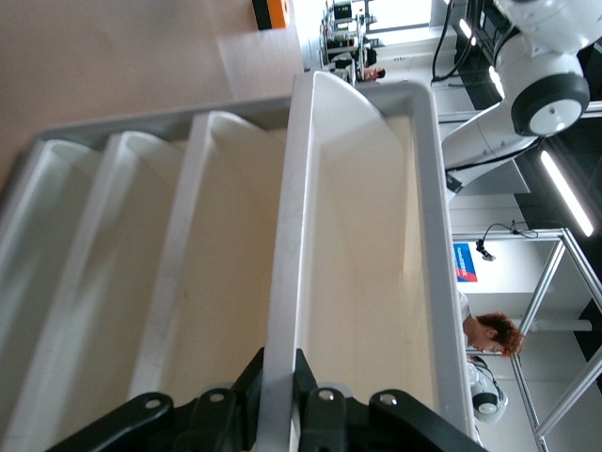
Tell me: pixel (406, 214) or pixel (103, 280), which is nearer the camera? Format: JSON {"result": "pixel (103, 280)"}
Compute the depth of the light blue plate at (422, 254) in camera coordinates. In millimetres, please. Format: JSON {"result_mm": null}
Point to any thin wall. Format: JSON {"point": [279, 377]}
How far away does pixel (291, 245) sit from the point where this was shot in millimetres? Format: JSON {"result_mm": 158}
